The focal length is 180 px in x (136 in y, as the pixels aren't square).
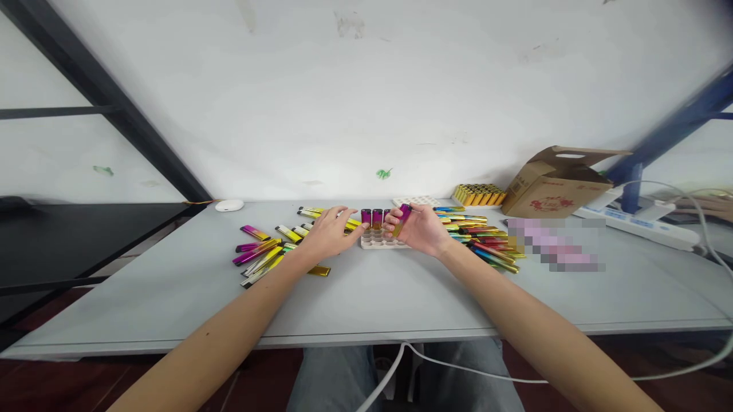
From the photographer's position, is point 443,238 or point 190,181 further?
point 190,181

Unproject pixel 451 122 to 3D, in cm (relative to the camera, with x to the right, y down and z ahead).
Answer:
(18.9, -25.8, 42.3)

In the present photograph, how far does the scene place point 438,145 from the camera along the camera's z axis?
442mm

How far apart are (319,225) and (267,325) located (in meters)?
0.183

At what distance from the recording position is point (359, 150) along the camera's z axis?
17.69 inches

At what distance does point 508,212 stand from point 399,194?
29.2 centimetres

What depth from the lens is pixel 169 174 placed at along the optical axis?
1.470ft

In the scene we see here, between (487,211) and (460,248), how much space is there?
29.6cm

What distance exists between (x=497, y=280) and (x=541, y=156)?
40.8 centimetres

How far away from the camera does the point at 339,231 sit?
30.7 cm

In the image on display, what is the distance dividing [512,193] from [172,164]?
2.776ft

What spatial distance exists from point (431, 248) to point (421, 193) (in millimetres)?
303

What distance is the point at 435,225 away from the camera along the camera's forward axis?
275mm

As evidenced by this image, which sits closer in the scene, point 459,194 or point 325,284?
point 325,284

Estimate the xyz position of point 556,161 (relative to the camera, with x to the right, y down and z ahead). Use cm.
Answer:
(42.5, -13.8, 41.7)

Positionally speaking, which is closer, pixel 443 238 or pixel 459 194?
pixel 443 238

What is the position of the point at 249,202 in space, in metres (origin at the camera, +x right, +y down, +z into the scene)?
(-0.356, -0.015, 0.536)

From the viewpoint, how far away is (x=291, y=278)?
0.249 metres

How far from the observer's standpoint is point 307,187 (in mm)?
512

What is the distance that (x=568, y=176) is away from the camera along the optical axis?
1.399 ft

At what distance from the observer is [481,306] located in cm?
24.9
